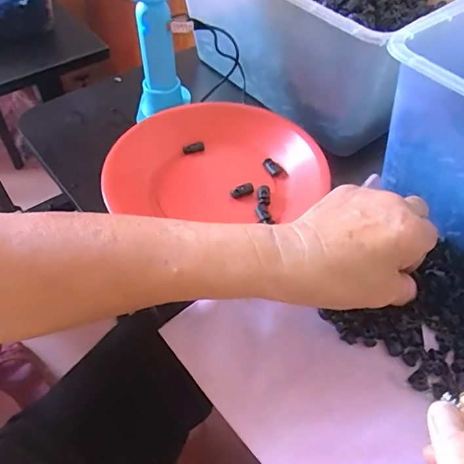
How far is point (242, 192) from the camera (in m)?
0.416
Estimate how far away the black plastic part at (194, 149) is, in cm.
46.4
